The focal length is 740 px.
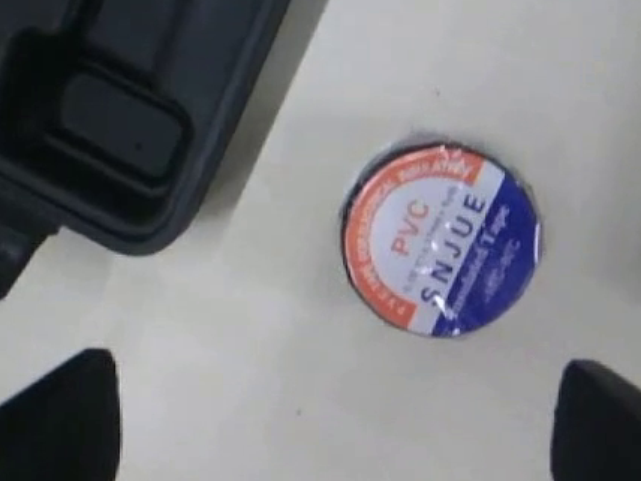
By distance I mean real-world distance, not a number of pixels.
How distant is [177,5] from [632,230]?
13.6 centimetres

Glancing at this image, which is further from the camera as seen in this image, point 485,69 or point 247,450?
point 247,450

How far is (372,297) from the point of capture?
20.2cm

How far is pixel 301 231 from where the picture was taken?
0.219 m

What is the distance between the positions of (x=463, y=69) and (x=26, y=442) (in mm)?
154

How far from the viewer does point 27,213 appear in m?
0.197

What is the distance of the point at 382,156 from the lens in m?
0.209

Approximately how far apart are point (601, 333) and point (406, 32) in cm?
10.2

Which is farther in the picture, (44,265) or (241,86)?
(44,265)

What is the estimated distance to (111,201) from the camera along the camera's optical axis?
0.667 ft

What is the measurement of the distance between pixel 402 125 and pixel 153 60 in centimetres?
7.0

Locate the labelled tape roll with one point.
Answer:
(442, 240)

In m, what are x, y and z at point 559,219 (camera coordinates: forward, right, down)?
(0.207, 0.067, -0.006)

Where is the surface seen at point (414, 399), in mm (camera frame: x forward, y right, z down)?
(227, 29, 48)

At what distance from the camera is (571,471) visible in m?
0.104

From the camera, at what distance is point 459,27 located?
19.9 cm

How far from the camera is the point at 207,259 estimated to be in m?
0.226

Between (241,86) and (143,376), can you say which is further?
(143,376)
